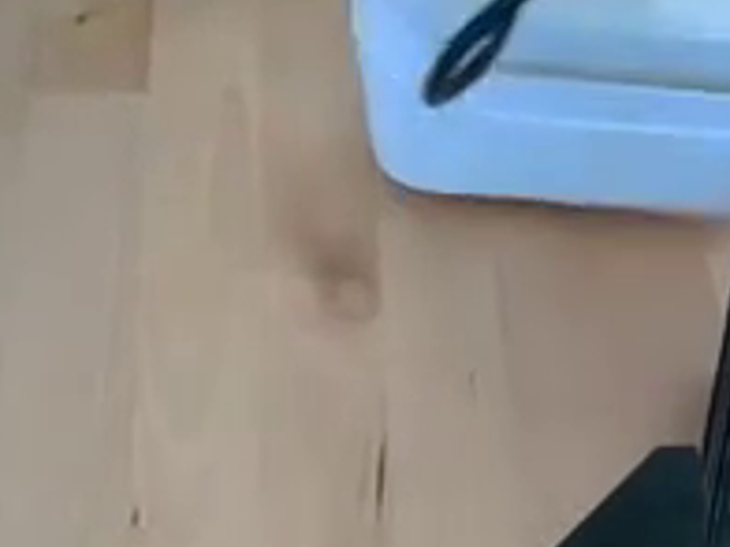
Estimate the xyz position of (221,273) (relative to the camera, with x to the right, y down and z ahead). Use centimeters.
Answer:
(-5.5, 0.0, 51.1)

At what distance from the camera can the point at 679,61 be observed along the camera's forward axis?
1.402ft

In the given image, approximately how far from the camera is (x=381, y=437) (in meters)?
0.475

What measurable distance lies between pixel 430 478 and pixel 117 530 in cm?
11.3

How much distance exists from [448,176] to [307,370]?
0.313 ft

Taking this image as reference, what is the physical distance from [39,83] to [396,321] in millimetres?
188

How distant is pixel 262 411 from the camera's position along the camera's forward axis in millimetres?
482

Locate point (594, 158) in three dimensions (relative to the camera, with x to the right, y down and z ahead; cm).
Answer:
(9.1, -4.6, 47.2)

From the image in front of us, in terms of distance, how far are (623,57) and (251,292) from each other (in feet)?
0.588

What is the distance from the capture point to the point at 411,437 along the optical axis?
18.69 inches

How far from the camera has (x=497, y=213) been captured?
523 millimetres

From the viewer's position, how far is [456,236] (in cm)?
51.8

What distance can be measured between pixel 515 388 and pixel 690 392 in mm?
72

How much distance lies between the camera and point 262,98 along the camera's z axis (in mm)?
553

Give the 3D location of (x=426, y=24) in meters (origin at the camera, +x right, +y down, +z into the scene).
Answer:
(0.023, -0.086, 0.424)

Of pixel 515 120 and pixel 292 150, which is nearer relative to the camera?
pixel 515 120

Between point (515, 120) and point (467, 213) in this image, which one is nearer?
point (515, 120)

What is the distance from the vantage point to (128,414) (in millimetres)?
482

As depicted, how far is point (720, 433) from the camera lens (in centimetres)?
43.2

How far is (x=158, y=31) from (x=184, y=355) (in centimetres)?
16.1
